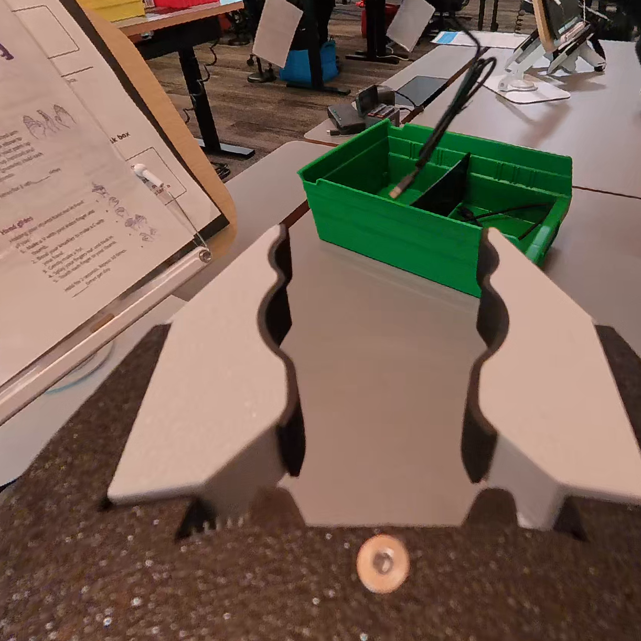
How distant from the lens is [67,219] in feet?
1.135

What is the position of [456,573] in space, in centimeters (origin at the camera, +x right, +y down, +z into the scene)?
(1.6, 2.9, 5.1)

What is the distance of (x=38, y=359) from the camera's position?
32.9 cm

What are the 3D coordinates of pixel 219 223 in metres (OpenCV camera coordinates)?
(-0.095, -0.101, 0.430)

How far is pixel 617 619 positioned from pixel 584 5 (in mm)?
1331

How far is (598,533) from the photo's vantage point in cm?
5.5

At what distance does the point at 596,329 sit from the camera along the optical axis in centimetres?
8.3

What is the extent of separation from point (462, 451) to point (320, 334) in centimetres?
37.9

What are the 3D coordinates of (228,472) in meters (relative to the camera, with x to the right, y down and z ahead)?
(-0.013, 0.022, 0.070)

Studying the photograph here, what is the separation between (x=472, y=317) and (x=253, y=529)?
1.395 ft

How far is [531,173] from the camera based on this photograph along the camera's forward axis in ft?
1.674

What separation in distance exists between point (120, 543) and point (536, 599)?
5.2cm

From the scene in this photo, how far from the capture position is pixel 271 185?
703 mm

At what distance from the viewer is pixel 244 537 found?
0.190 ft

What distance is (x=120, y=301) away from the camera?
369 millimetres

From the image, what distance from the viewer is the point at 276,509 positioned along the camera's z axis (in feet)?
0.209
